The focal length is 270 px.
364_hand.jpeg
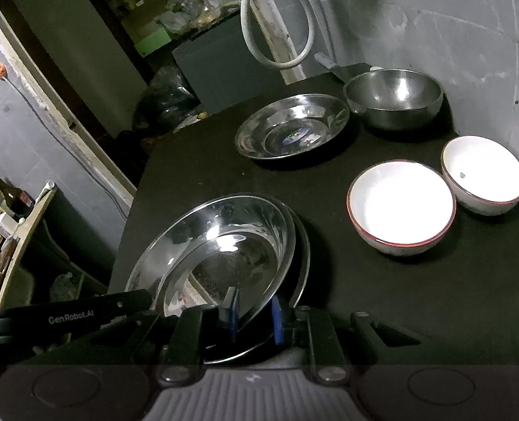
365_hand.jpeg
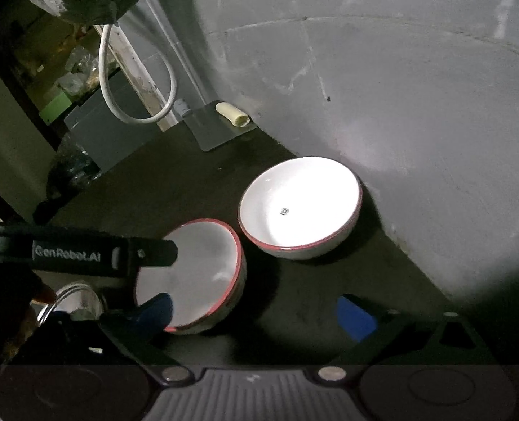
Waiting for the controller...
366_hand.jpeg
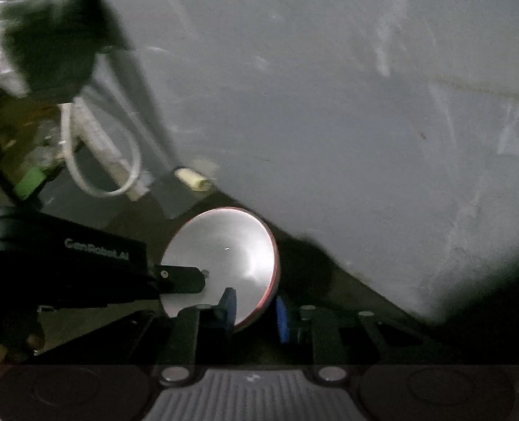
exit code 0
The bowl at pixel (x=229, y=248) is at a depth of 173 mm.
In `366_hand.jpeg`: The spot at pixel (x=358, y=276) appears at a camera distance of 175 mm.
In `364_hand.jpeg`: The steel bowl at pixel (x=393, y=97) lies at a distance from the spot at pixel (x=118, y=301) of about 372 mm.
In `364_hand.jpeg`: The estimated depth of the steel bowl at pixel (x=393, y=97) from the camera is 297 mm.
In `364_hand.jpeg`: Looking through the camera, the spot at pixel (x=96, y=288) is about 1099 mm away.
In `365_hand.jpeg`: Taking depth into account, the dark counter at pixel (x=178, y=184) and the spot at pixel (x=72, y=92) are 1740 mm apart.
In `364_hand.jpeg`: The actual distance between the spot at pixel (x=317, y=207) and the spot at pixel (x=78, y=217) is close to 1096 mm.
